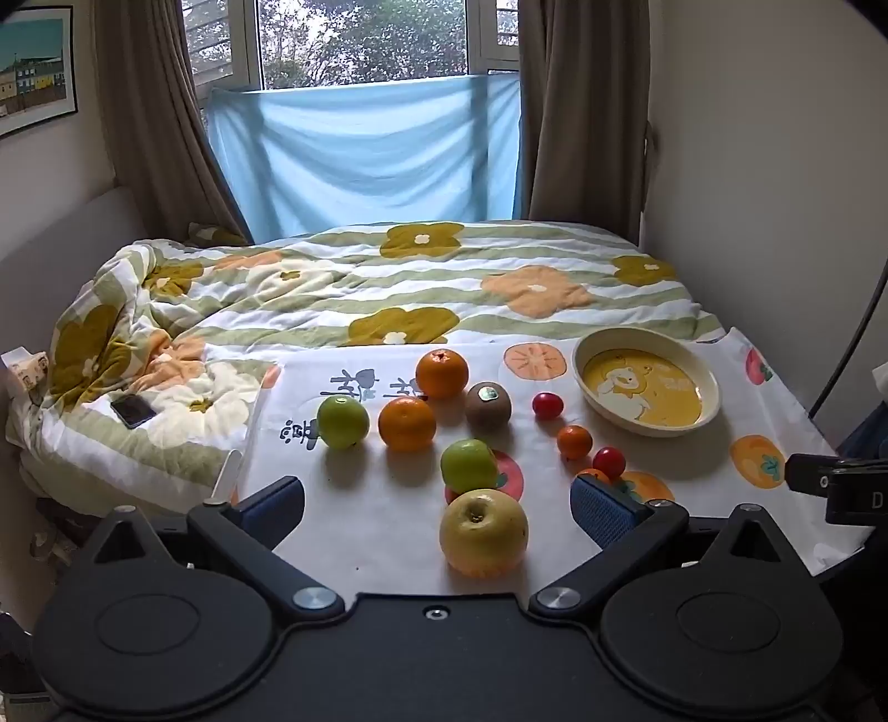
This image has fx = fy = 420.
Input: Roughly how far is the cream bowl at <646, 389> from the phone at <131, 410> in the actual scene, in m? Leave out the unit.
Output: 1.00
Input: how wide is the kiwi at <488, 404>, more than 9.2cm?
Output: No
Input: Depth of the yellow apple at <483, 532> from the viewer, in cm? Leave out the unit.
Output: 29
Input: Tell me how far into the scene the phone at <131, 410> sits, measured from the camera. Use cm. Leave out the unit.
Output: 75
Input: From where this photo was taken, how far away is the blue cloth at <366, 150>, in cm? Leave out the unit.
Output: 150
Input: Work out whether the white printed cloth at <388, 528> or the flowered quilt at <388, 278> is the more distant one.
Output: flowered quilt
